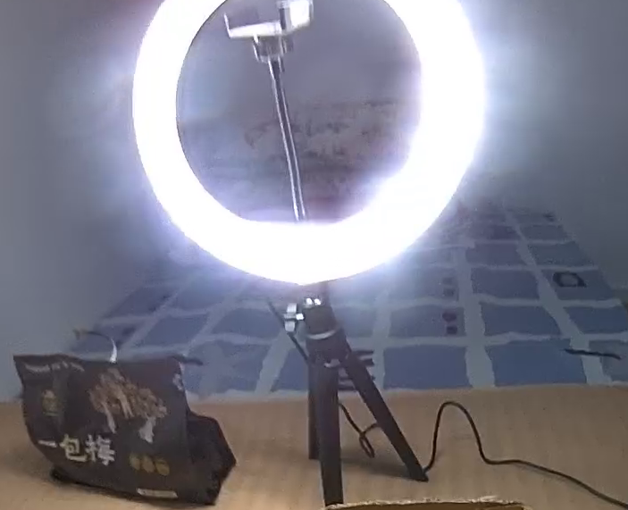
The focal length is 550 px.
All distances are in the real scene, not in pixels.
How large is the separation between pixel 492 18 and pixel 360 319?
106.3cm

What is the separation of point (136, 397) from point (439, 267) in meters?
0.737

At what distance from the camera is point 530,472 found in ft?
1.476

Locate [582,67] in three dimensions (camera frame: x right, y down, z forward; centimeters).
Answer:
(73.0, -59.2, 141.5)

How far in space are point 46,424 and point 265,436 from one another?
0.815 feet

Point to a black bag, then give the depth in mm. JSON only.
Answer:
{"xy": [117, 432], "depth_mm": 500}

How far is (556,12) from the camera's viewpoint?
1.385 meters

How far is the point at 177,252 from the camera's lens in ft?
4.189

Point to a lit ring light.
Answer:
(308, 103)

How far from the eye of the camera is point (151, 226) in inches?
49.91

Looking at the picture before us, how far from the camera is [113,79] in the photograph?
1.146 metres

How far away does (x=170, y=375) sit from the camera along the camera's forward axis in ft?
1.518

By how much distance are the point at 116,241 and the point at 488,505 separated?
3.337 ft

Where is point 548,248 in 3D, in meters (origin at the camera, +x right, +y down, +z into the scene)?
(0.517, -0.028, 1.158)

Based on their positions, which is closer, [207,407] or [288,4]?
[288,4]

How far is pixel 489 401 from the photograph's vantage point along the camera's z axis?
0.577 metres

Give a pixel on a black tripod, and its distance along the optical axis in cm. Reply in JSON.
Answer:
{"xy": [332, 418], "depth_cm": 42.0}

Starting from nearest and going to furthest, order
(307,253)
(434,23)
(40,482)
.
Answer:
(434,23) → (307,253) → (40,482)

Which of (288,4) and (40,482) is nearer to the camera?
(288,4)

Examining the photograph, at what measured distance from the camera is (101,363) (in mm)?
481
